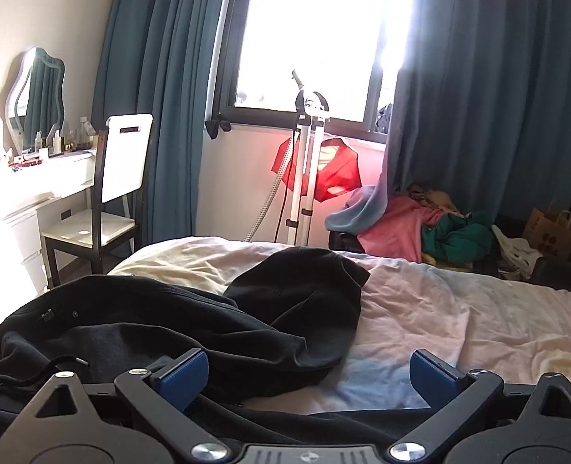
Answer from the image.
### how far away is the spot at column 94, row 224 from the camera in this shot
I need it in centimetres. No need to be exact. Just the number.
134

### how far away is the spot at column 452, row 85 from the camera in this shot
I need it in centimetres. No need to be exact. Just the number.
155

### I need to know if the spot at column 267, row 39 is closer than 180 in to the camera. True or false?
True.

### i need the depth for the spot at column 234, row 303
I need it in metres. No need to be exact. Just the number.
0.58

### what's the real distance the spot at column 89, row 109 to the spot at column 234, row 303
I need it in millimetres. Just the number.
2009

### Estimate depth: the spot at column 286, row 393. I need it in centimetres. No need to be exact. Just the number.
43

